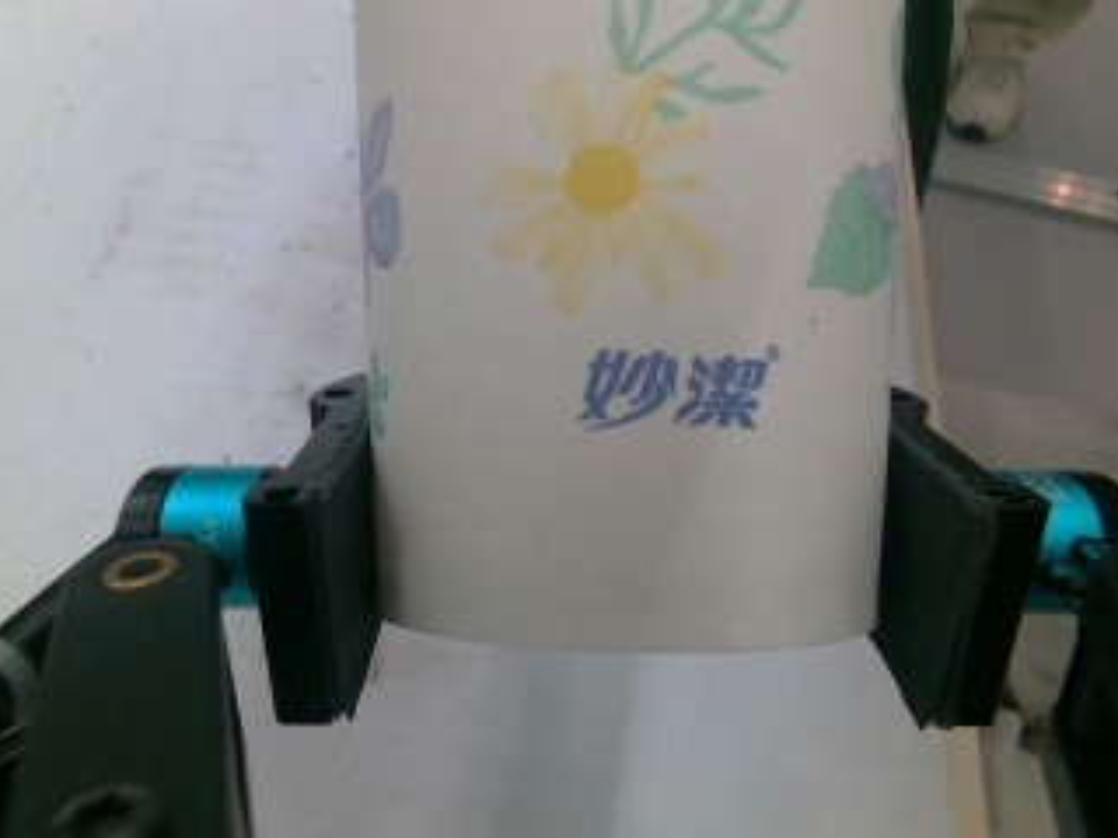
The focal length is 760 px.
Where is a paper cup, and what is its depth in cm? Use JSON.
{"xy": [630, 148], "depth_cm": 5.7}
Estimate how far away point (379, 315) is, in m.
0.07
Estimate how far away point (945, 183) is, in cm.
130.3
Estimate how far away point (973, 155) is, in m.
1.33
